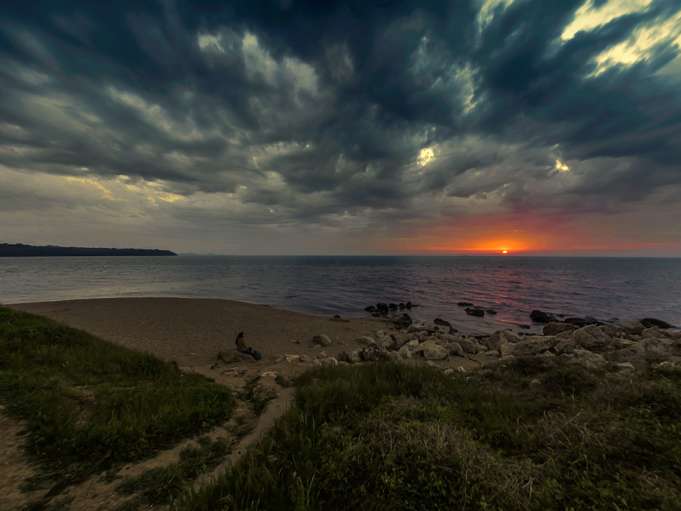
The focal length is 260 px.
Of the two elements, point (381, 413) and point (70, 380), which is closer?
point (381, 413)

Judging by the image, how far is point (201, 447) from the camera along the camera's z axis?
195 inches

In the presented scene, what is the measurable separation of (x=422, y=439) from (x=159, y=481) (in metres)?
3.90

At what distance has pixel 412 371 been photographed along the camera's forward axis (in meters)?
7.13

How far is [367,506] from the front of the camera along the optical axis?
301 centimetres

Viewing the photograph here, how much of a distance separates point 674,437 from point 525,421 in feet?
6.51

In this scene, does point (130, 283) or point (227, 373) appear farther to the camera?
point (130, 283)

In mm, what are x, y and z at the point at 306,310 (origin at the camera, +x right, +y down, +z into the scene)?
(-3843, 6832, 31304)

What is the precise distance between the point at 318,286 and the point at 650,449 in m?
48.2

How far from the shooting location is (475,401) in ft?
19.0

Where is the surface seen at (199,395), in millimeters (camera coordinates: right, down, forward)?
(-3418, 3510, 6599)

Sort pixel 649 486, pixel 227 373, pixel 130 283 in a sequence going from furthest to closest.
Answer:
pixel 130 283
pixel 227 373
pixel 649 486

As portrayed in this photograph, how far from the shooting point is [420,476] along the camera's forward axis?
3141 millimetres

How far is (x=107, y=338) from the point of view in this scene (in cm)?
1671

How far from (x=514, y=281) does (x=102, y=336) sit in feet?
234

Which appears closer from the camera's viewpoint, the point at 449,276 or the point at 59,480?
the point at 59,480

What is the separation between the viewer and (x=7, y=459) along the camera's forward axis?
4175 mm

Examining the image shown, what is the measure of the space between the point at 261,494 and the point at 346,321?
23.0 m

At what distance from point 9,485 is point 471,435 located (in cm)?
671

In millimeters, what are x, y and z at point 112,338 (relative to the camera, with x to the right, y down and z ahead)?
(-14222, 5378, 17198)

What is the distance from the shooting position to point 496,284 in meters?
54.6

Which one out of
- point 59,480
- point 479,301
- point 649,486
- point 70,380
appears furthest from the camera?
point 479,301

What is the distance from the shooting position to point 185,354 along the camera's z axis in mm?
14933
